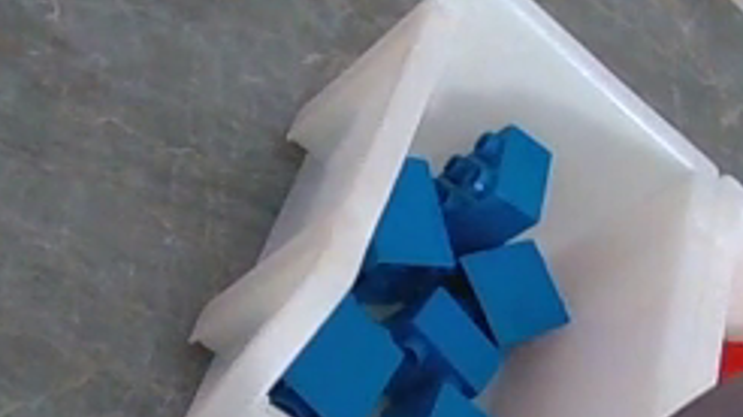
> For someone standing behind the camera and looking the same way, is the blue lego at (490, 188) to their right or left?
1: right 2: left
1: right
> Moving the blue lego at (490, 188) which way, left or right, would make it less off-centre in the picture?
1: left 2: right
1: left
